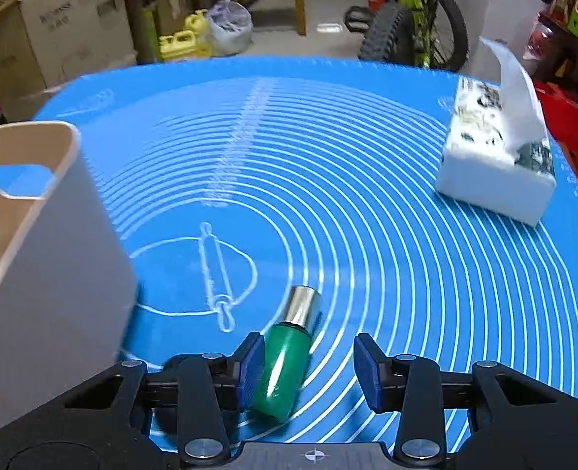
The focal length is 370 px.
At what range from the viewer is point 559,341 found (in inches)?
7.28

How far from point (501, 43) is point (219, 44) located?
1.143 metres

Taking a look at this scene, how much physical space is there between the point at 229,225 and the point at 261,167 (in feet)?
0.215

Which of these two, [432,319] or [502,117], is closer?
[432,319]

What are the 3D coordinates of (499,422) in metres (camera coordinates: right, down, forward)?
(0.040, 0.036, 0.056)

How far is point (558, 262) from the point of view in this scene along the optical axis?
0.223 meters

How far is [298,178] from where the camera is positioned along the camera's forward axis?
0.290m

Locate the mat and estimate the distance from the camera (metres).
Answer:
(391, 206), 0.266 metres

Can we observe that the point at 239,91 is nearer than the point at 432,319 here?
No

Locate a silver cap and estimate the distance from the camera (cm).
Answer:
[301, 307], 19.6 cm

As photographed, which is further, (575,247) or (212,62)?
(212,62)

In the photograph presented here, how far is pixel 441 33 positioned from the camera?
116.3 centimetres

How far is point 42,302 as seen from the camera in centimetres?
12.4

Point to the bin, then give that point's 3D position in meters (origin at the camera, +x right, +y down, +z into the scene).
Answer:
(36,266), at (-0.099, 0.011, 0.119)

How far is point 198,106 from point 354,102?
0.548 ft

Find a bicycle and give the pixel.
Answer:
[415,14]

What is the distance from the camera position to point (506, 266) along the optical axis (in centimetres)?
22.5

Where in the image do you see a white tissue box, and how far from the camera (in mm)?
(498, 157), 224 mm

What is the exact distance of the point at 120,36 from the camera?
2.987 ft

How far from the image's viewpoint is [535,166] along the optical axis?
0.708 ft

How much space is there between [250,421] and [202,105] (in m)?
0.324

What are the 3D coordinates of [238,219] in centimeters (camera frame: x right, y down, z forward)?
(-3.7, -1.1, 26.6)
